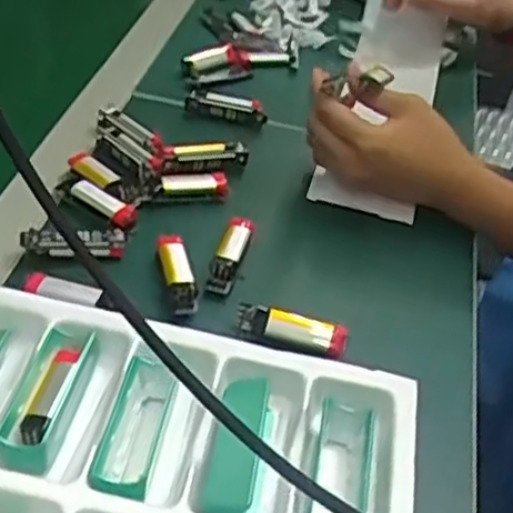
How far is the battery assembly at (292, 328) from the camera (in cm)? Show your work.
Edges: (239, 316), (346, 345)
Physical size ≈ 6.7 cm
Size in pixels = √((346 - 239)² + (345 - 316)²) = 111 px
Focal length ≈ 810 px
Distance = focal length × physical size / size in pixels = 810 × 6.7 / 111 = 48.9 cm
